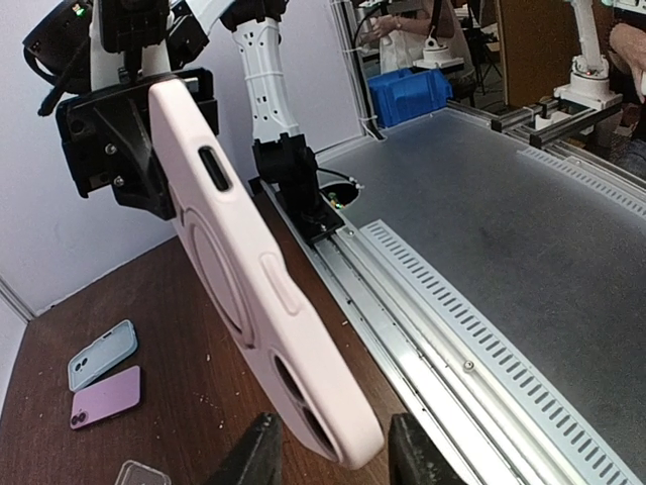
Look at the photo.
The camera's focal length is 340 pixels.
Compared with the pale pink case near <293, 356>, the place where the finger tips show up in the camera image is lower.
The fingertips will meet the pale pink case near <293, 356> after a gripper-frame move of 1.1 centimeters left, 3.0 centimeters up and 0.1 centimeters forward.
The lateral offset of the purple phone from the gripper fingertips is 30.9 centimeters left.
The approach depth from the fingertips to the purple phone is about 20.3 centimeters.
